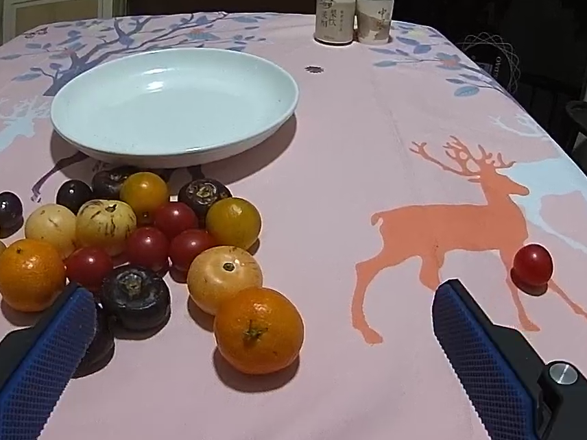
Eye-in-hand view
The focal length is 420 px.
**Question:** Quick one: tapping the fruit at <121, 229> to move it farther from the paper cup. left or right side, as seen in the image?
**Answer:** right

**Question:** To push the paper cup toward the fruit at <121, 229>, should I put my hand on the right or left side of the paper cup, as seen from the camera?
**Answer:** right

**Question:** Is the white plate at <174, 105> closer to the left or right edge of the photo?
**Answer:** left

